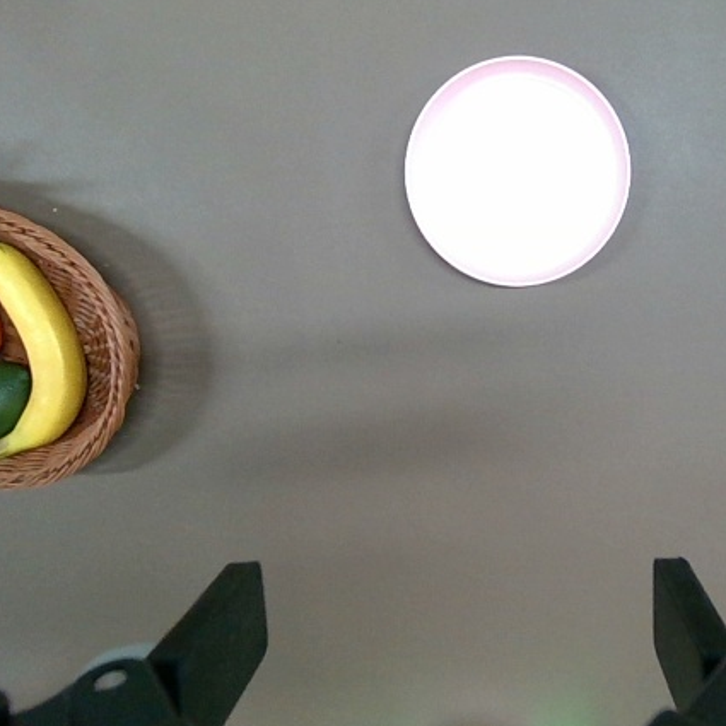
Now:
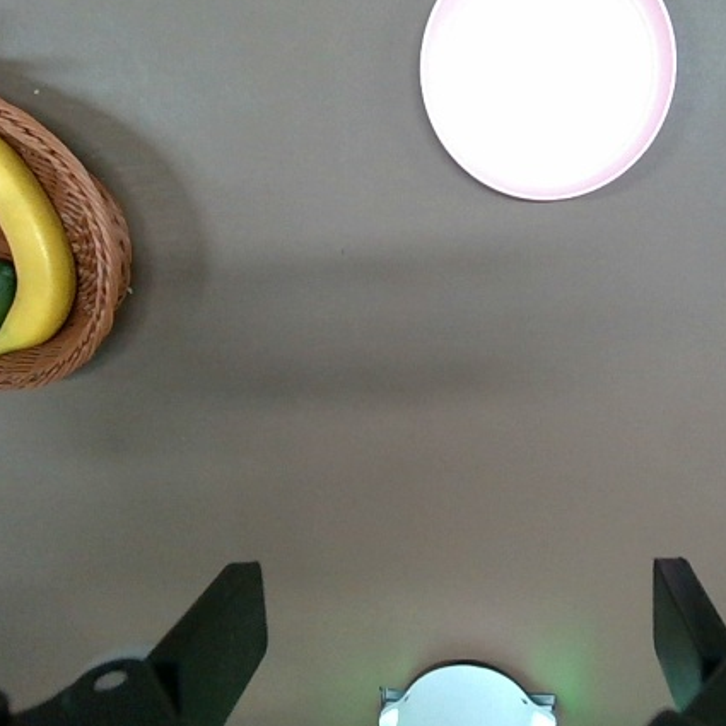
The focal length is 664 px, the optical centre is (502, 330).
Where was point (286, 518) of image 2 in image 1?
[288, 601]
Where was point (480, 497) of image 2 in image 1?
[477, 568]
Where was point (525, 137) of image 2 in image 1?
[501, 231]
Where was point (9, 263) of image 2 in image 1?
[24, 367]
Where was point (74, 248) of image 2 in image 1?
[85, 350]
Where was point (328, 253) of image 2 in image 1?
[326, 343]
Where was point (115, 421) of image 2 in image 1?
[120, 513]
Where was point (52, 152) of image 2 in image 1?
[71, 264]
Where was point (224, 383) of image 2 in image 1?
[227, 471]
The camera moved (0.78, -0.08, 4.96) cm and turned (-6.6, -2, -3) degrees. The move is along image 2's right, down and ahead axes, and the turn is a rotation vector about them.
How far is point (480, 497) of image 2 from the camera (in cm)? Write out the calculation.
Same point in image 1: (477, 568)
Lens distortion: small
With the camera's turn undone = (477, 568) rotated by (6.6, 2, 3) degrees = (491, 484)
Parallax in y = 484 − 497 = -13 px
Pixels from centre = 484 − 330 = 154 px
Depth = (focal length × move down − pixels from centre × move ahead) ÷ parallax = (664 × (-0.08) − 154 × 4.96) ÷ (-13) = (-53.12 − 763.84) ÷ (-13) = -816.96 ÷ (-13) = 62.8 cm
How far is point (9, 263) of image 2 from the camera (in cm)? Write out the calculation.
Same point in image 1: (24, 367)
Lens distortion: too large to triangulate
Estimated depth ≈ 55.8 cm
